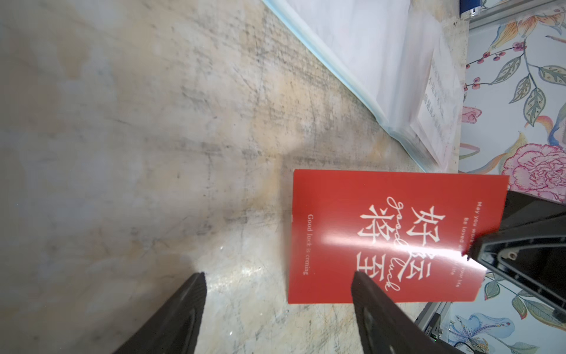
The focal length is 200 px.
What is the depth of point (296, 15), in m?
0.126
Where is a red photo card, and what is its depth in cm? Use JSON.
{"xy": [392, 225], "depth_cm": 12.7}
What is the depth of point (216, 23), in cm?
10.0
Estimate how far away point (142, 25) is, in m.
0.080
